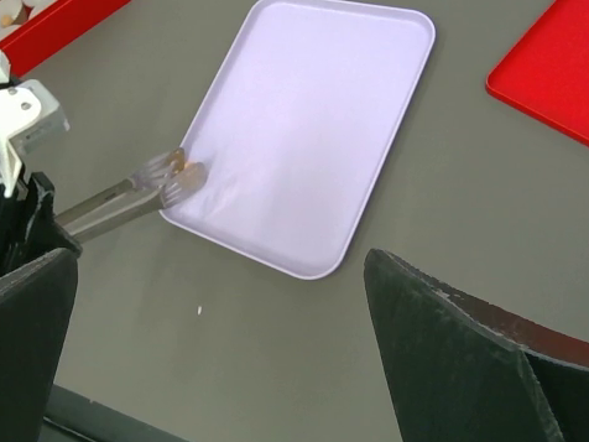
[request] depth of the tray at pixel (296, 123)
Report lengths in centimetres. No need to be exact.
[reply] 53 cm
[request] Length of the straight line joining the tray at pixel (296, 123) and the red box at pixel (87, 3)? Report lengths in centimetres. No need to be exact.
[reply] 36 cm
[request] Longest side of the tray at pixel (296, 123) — how long? Report lengths in centimetres. No need to be exact.
[reply] 31 cm
[request] Distance of the red box at pixel (87, 3) from the lens? Report lengths in centimetres. No need to be exact.
[reply] 67 cm
